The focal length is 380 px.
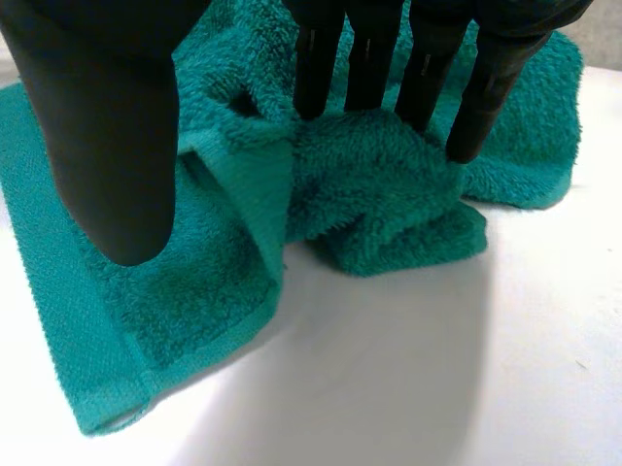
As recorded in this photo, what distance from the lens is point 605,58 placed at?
566 mm

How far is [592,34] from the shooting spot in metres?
0.562

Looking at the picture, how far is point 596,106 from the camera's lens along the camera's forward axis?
369 mm
